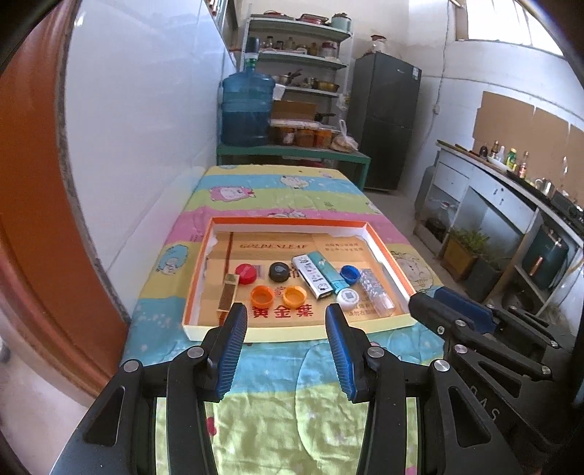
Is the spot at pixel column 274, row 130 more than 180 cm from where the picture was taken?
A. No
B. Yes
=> A
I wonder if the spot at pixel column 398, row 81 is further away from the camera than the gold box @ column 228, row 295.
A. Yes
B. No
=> A
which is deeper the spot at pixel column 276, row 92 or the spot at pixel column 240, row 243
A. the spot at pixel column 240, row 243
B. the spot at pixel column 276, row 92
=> B
